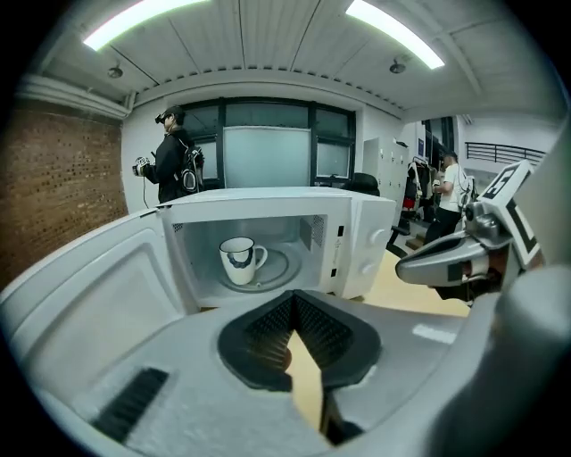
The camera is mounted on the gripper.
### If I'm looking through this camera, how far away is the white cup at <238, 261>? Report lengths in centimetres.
26.3

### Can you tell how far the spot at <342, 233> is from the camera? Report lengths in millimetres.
256

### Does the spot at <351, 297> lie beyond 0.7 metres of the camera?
No

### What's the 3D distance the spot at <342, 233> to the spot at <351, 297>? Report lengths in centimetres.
16.8

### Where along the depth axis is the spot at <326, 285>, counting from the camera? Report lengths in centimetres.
29.5

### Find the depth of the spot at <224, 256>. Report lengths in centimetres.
26.1

